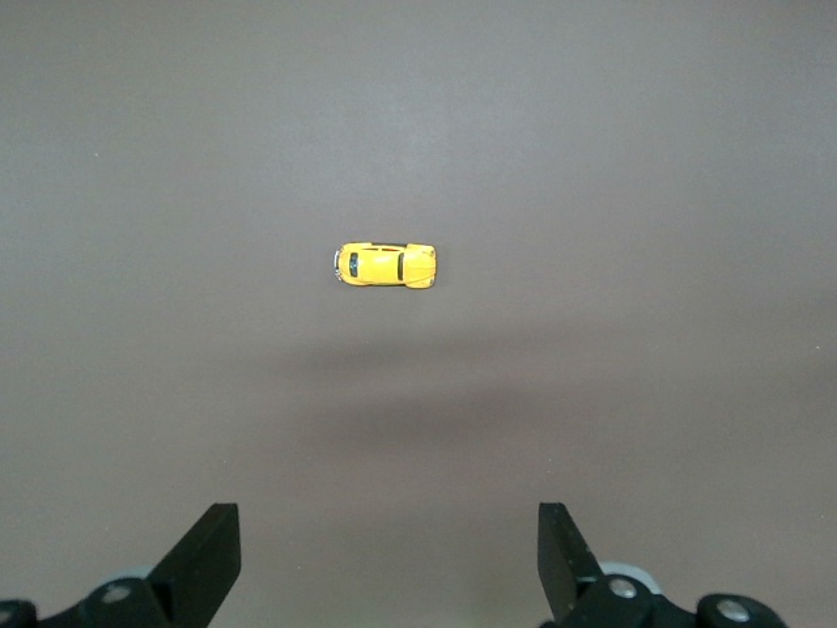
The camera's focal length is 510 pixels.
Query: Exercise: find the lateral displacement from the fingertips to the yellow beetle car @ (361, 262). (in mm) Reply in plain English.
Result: The side-to-side move that centers the gripper on the yellow beetle car @ (361, 262) is 55mm left.
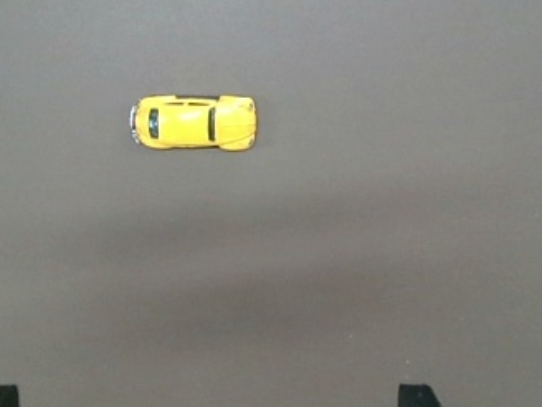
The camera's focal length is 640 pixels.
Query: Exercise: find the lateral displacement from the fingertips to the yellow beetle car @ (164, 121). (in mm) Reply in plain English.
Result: The side-to-side move that centers the gripper on the yellow beetle car @ (164, 121) is 65mm left.
